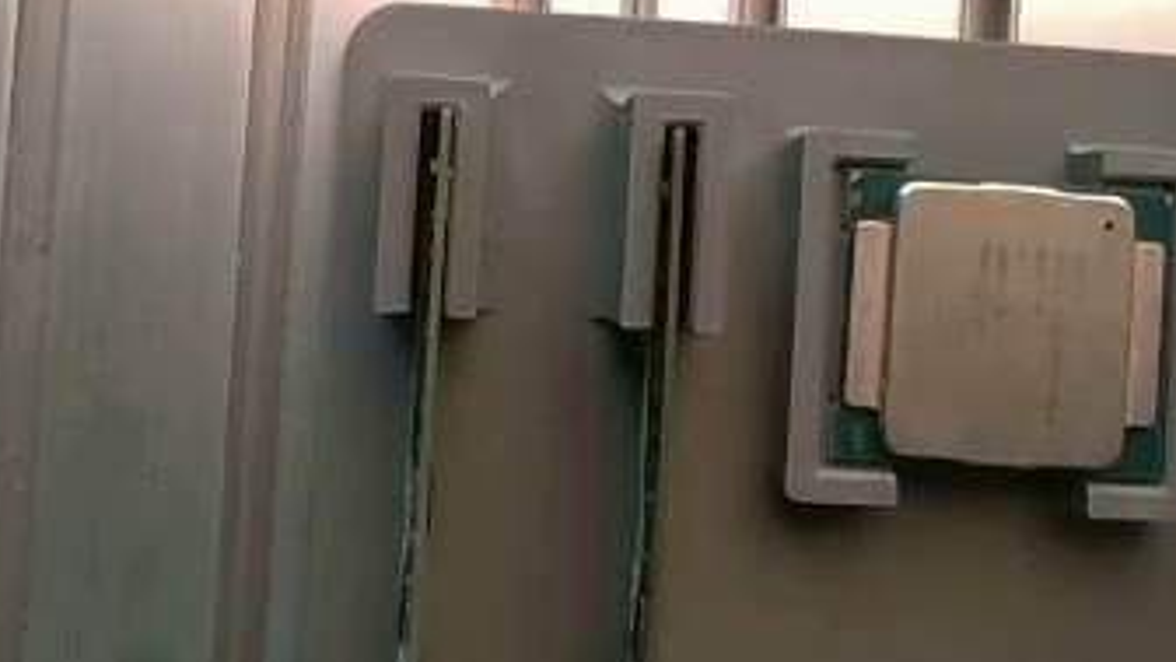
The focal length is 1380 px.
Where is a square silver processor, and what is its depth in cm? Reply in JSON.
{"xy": [1013, 278], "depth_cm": 21.2}
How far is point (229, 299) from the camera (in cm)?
23.2
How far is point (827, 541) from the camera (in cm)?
22.3
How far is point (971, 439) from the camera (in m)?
0.211
